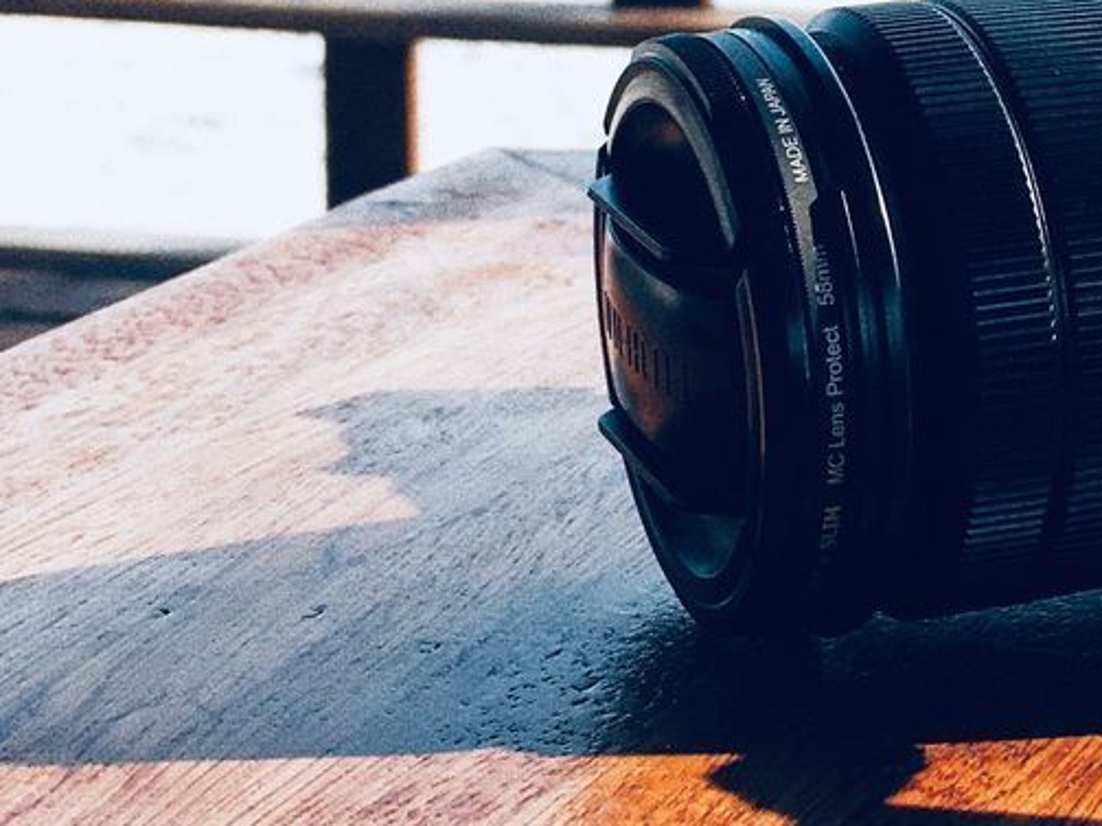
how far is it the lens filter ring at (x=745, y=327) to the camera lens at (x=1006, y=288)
1.1 inches

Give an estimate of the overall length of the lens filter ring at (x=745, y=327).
2.4 inches

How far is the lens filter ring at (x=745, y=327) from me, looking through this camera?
16.6 inches

